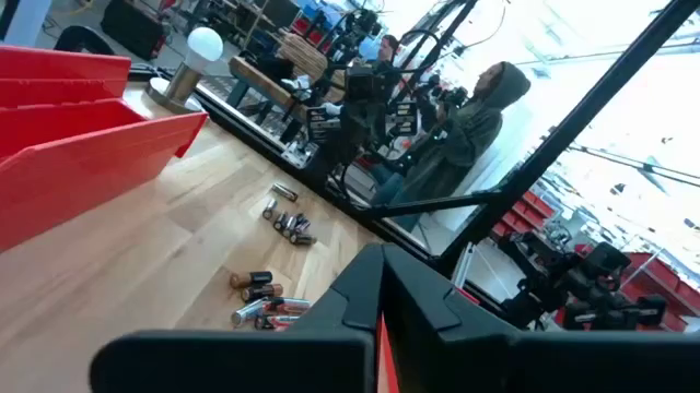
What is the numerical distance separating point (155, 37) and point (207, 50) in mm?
3444

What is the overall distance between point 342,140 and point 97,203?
18.75 inches

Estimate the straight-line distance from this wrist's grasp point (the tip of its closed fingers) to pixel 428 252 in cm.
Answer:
78.3

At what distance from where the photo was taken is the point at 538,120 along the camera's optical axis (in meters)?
4.198

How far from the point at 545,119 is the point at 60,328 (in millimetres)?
4782

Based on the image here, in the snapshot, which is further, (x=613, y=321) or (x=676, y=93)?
(x=676, y=93)

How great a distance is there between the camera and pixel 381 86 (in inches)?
23.60

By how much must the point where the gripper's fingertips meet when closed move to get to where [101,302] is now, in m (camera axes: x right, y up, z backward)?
(-0.195, -0.057, -0.148)

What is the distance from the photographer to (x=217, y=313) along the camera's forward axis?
31.9 centimetres

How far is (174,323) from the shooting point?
11.11 inches

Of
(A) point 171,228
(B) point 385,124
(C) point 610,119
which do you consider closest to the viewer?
(A) point 171,228

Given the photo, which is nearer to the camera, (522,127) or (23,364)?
(23,364)

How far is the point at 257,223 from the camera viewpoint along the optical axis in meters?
0.499

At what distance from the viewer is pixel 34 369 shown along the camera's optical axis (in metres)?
0.203

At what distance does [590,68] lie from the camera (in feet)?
13.209

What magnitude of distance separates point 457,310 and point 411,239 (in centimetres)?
81.3

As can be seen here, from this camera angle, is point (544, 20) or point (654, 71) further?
point (544, 20)

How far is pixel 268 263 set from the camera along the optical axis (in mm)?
435

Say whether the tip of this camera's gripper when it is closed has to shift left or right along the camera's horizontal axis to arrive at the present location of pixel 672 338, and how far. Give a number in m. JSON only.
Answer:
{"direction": "right", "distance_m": 0.022}

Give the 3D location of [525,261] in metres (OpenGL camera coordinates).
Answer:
(0.427, -0.152, -0.868)

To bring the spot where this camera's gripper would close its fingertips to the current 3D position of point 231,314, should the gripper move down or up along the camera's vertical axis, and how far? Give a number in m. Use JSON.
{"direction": "down", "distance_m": 0.088}

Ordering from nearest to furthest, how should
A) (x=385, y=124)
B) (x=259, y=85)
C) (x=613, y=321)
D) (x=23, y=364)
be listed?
(x=23, y=364) < (x=385, y=124) < (x=613, y=321) < (x=259, y=85)

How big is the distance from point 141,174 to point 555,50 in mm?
4967

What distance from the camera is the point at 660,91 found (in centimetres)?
348.1

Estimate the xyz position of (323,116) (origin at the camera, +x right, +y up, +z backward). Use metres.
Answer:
(-0.052, 0.151, -0.639)

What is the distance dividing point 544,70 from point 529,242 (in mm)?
4222

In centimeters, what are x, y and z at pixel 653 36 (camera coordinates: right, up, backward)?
(55.3, 30.0, -64.4)
